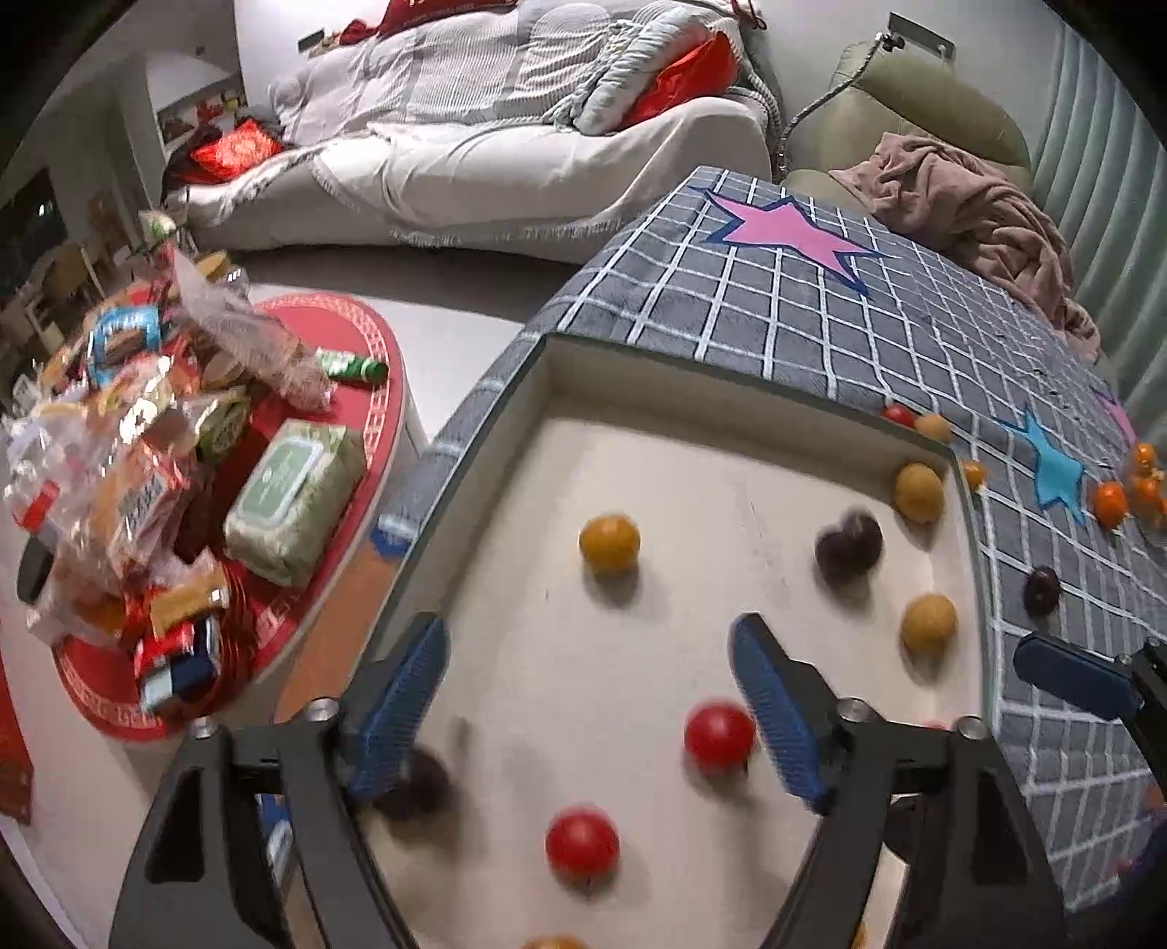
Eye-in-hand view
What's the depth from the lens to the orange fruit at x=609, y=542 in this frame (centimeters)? Roughly 15 cm.
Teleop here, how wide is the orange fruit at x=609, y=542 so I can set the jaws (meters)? Roughly 0.02 m.
